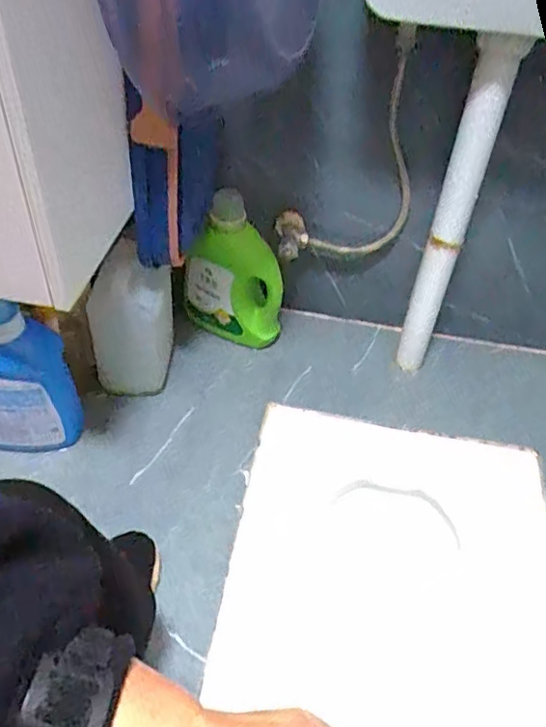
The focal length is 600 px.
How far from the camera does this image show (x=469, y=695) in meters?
0.759

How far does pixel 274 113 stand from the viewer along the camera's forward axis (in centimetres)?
80.7

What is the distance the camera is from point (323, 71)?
0.766 meters

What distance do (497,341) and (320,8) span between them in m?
0.674

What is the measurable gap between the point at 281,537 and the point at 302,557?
43 millimetres

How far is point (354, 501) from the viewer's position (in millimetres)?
952

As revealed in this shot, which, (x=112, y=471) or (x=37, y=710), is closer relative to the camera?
(x=37, y=710)

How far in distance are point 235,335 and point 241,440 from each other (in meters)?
0.212

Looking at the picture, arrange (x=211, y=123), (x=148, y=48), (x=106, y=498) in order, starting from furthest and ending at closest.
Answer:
(x=106, y=498)
(x=211, y=123)
(x=148, y=48)

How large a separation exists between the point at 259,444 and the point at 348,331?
294 millimetres

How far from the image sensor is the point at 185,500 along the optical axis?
870 mm

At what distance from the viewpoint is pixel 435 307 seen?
97.5cm

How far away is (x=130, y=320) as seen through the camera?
0.899m

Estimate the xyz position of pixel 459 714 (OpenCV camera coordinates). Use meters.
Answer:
(0.231, 0.435, 0.747)

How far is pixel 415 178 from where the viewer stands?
91.6cm

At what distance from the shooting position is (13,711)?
247 millimetres

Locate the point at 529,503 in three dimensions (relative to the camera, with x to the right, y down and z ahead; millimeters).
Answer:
(381, 209, 897)

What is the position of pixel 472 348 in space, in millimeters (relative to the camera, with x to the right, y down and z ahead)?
(367, -28, 1109)

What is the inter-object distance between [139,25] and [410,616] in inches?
31.85

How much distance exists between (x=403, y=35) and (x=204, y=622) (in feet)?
2.446

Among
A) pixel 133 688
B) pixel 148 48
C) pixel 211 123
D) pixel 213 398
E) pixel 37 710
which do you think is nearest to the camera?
pixel 37 710

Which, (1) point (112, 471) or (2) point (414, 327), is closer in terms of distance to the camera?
(1) point (112, 471)

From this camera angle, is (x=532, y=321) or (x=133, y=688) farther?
(x=532, y=321)
